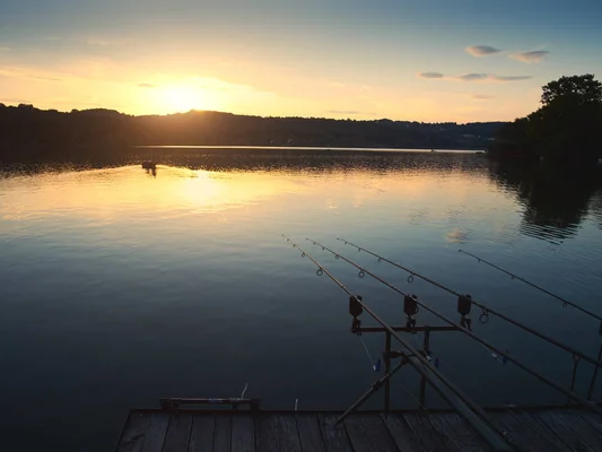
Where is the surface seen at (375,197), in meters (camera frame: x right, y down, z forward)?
(11.65, -4.50, 61.06)

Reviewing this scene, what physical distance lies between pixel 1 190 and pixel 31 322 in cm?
5160

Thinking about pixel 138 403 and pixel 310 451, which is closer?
pixel 310 451

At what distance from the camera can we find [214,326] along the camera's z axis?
17.6 metres

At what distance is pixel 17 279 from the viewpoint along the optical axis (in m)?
22.7

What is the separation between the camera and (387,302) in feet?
68.5

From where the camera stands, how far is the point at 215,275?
24352 millimetres

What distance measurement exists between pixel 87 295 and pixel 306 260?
1408cm

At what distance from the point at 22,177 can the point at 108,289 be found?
68.5 meters

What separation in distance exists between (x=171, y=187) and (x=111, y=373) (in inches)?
2397

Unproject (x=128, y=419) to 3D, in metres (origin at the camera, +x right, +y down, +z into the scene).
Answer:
(-4.09, 4.58, 9.07)

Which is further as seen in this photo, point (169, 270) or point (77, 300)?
point (169, 270)

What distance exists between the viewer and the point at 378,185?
76928 mm

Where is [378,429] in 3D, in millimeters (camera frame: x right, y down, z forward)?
(1818, 4773, 9112)

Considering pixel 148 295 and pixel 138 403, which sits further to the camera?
pixel 148 295

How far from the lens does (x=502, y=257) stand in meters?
30.2

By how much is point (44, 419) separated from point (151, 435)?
205 inches

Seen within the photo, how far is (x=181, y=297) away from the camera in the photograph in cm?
2063

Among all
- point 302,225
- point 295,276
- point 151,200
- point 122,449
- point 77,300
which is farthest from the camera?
point 151,200

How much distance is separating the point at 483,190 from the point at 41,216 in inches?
2748

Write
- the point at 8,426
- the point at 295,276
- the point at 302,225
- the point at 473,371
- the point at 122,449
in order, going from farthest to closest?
1. the point at 302,225
2. the point at 295,276
3. the point at 473,371
4. the point at 8,426
5. the point at 122,449

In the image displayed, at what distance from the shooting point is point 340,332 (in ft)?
56.9

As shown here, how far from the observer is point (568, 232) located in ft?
130
